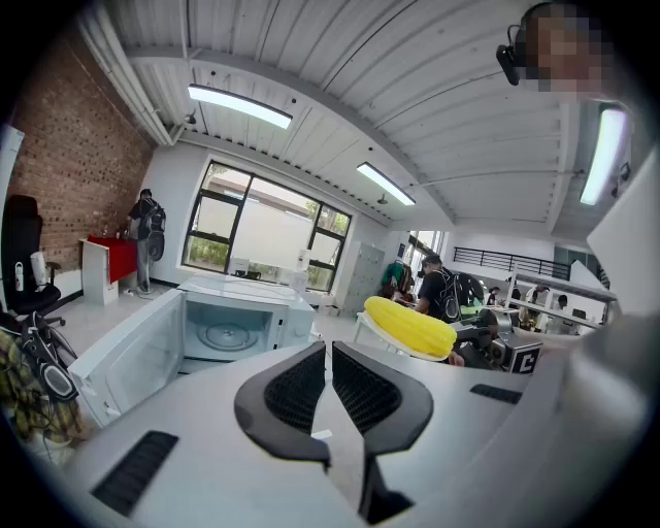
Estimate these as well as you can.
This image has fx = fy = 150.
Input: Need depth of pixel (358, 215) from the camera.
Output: I'd estimate 384 cm.
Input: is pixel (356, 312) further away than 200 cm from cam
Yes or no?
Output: Yes
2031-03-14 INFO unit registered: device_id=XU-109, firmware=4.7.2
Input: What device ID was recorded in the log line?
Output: XU-109
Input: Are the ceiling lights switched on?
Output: Yes, the ceiling lights are on.
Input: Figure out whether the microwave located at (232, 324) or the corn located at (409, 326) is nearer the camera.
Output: The corn, I think.
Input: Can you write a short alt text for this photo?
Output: Fisheye view from a gripper in a busy workshop, with an open microwave and a yellow corn-like object nearby.
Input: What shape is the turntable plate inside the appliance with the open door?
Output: Round and flat
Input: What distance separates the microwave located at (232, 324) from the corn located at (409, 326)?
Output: Around 71 cm.
